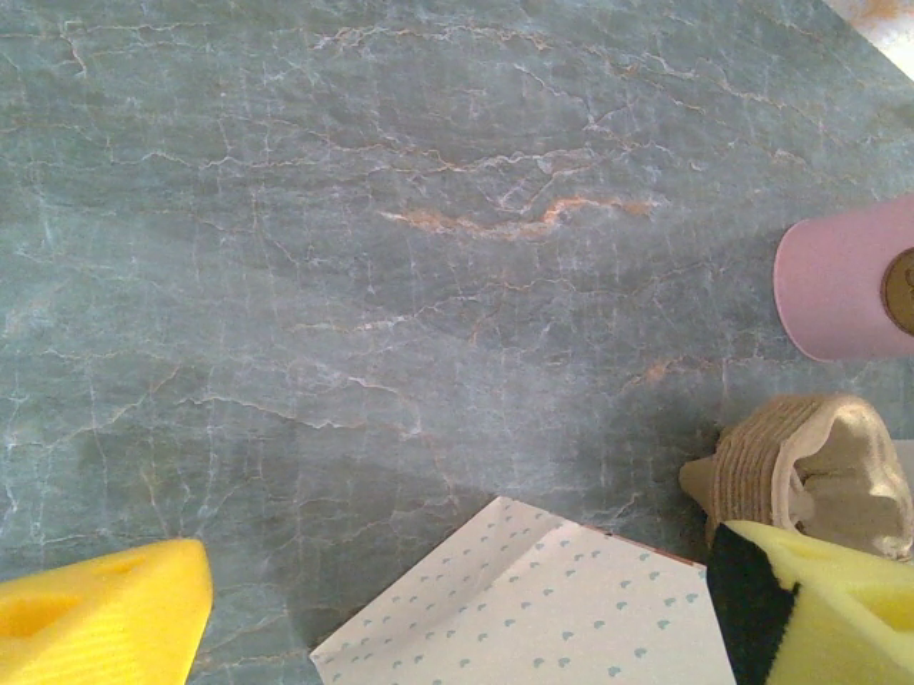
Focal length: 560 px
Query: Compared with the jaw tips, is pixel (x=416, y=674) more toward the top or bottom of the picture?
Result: bottom
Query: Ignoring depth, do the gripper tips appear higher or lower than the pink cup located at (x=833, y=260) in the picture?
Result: lower
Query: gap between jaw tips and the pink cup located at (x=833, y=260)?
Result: 37.0 cm
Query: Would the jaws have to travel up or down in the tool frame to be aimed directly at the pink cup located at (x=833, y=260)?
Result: down
